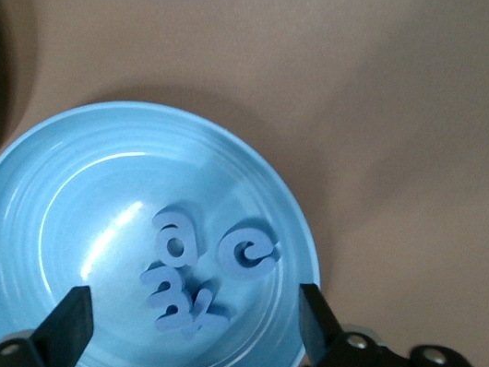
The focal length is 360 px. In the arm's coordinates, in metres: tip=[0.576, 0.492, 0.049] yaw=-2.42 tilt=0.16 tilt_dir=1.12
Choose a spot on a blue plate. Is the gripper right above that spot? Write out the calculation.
Blue plate: at (137, 201)
Going straight down, the gripper lands at: (213, 249)
Error right in the image ≈ -0.044 m
Error up in the image ≈ 0.028 m
Image right, in the arm's axes = (cos(yaw), sin(yaw)) = (cos(-2.42), sin(-2.42)) = (-0.751, -0.661)
Image up, in the arm's axes = (-sin(yaw), cos(yaw)) = (0.661, -0.751)
Move = error right × image right + error up × image up = -0.044 × (-0.751, -0.661) + 0.028 × (0.661, -0.751) = (0.052, 0.008) m
New position = tip + move = (0.576, 0.492) + (0.052, 0.008) = (0.628, 0.500) m
Distance to move = √(0.052² + 0.008²) = 0.053 m
Lined up (within 0.02 m)? 0.053 ≥ 0.02, so no
